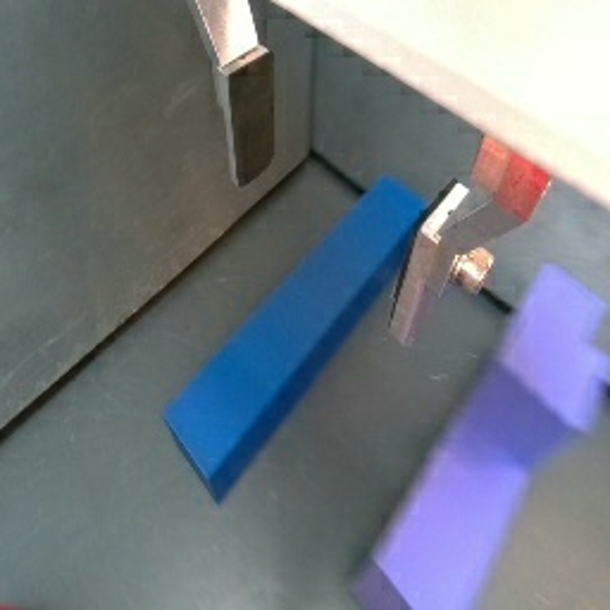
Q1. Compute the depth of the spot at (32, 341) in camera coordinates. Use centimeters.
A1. ~21.6 cm.

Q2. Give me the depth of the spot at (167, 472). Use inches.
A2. ~8.3 in.

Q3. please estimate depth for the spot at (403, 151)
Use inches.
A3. ~11.4 in.

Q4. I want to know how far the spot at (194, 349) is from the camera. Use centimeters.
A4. ~24.8 cm.

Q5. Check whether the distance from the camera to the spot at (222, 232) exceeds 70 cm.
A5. Nope.

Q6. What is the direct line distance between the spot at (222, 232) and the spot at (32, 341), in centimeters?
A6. ~13.3 cm.

